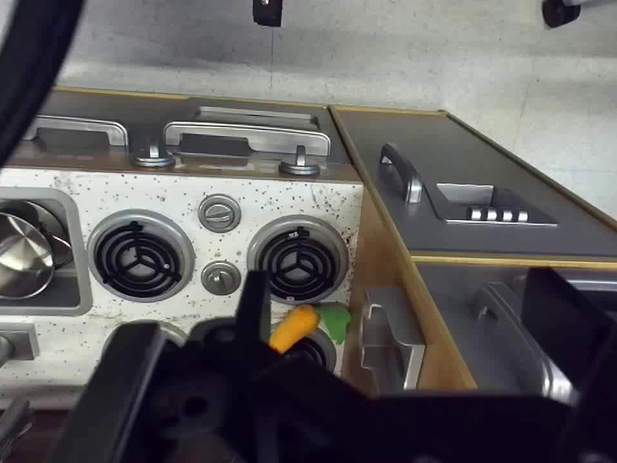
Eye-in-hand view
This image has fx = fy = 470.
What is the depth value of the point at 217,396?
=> Its depth is about 9.8 centimetres.
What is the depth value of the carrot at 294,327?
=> Its depth is about 63.7 centimetres.
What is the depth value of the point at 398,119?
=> Its depth is about 90.9 centimetres.
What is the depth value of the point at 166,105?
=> Its depth is about 83.2 centimetres.
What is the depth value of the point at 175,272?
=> Its depth is about 62.8 centimetres.
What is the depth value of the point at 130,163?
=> Its depth is about 59.9 centimetres.
